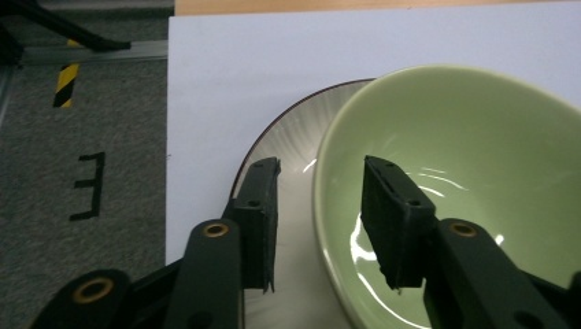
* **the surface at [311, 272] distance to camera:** 0.141 m.
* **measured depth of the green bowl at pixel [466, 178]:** 0.139 m.
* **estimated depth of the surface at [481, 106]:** 0.127 m.
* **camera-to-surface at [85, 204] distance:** 0.765 m.
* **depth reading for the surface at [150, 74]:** 0.984 m.
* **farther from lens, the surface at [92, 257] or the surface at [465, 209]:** The surface at [92, 257].
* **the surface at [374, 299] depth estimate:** 0.131 m.
